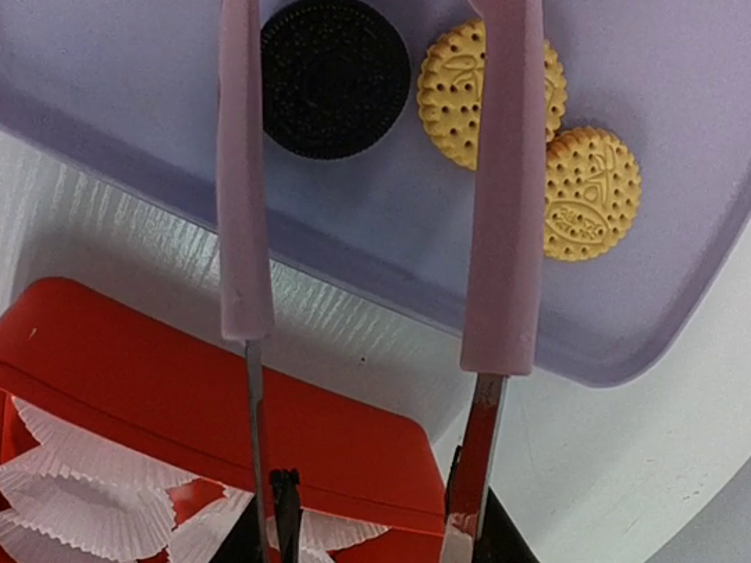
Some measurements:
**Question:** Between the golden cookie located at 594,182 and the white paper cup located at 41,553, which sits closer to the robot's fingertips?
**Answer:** the golden cookie

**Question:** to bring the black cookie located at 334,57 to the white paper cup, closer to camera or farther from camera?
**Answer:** farther

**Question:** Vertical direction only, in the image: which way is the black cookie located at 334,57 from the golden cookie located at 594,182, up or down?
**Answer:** up

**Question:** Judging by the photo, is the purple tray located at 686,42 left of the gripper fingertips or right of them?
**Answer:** right

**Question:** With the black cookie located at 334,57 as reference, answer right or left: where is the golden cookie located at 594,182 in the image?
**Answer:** right

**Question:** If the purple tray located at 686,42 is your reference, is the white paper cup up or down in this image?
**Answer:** down

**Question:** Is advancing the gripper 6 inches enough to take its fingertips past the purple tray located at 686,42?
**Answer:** yep

